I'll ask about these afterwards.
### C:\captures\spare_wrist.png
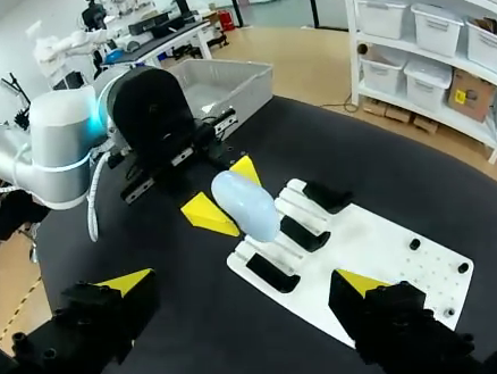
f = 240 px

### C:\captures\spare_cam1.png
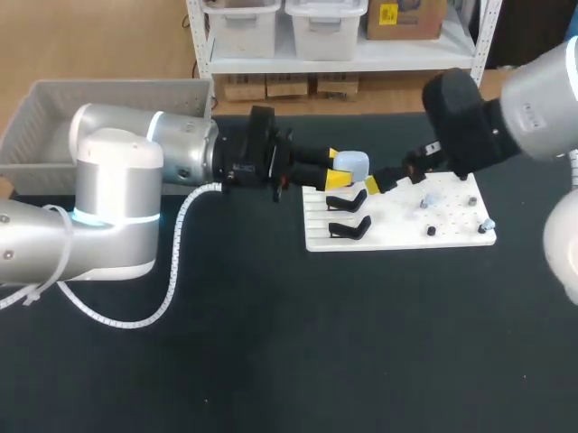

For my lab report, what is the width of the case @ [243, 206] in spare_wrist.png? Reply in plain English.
2.7 centimetres or so.
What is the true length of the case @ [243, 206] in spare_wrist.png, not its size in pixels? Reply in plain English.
Around 5.7 centimetres, longest side.
